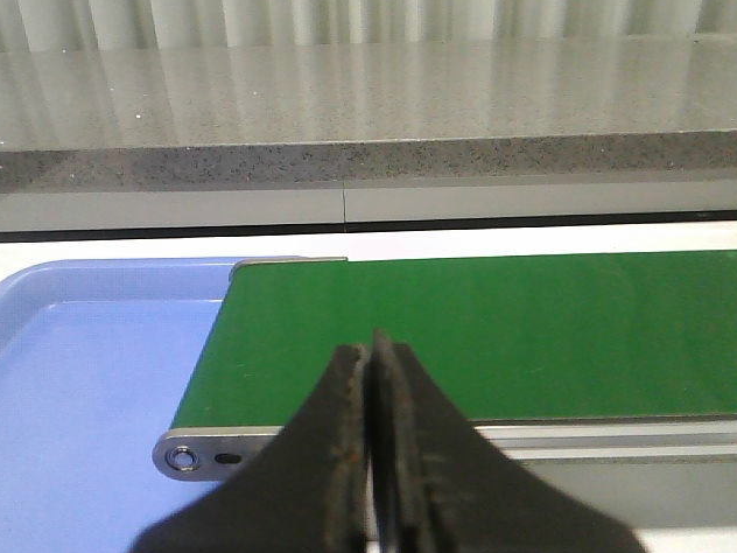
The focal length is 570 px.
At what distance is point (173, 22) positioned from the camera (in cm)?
96.6

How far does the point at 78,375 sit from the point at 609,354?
0.339 metres

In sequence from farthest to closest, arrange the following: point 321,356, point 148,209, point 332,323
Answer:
point 148,209 → point 332,323 → point 321,356

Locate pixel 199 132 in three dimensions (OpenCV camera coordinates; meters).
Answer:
(-0.171, -0.146, 0.575)

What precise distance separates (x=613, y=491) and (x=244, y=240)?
1.336 feet

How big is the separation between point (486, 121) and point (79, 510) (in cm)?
47.2

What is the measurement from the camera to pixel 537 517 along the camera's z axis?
6.1 cm

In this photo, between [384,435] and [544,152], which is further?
[544,152]

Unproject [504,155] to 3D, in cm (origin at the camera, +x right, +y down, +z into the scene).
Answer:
(12.9, -11.5, 54.1)

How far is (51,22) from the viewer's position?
0.970 meters

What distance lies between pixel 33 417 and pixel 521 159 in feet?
1.461

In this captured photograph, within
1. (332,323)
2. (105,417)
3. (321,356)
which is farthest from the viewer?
(105,417)

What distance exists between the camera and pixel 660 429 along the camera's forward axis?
25.8cm

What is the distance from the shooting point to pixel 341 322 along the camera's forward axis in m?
0.330

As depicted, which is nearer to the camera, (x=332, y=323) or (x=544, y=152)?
(x=332, y=323)

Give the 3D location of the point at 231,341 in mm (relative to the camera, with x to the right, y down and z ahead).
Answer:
(-75, 36, 317)

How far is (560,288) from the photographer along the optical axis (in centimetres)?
35.0

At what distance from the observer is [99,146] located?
0.551 m

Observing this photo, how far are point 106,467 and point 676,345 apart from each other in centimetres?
31.6

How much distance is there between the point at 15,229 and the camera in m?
0.598

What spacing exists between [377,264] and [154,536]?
33.0cm

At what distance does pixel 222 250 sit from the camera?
22.10 inches

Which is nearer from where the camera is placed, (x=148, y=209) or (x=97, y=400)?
(x=97, y=400)
